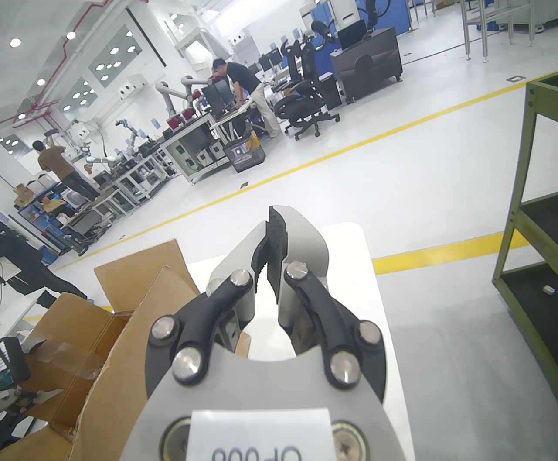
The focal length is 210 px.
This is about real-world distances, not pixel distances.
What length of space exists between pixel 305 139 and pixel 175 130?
7.145 feet

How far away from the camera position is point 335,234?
1.778 feet

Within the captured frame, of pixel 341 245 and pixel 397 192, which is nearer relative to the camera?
pixel 341 245

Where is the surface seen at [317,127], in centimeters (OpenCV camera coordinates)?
(62.6, -129.7, 273.7)

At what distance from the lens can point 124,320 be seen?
47.0cm

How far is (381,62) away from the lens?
8.684ft

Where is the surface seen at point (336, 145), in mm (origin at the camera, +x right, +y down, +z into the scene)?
(743, -897, 2321)

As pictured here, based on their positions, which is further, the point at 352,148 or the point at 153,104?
the point at 153,104

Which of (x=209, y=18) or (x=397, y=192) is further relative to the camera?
(x=209, y=18)

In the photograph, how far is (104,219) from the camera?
4908 millimetres

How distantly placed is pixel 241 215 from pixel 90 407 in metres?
2.030

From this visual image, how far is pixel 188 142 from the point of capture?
11.607 ft

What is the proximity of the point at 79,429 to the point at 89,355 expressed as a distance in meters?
0.349

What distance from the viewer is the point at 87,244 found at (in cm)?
443.2

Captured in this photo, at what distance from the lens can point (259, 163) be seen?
3.000m

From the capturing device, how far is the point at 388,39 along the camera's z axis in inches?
98.38

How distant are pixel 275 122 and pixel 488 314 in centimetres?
354.2

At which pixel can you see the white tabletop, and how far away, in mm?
(349, 280), 434 mm
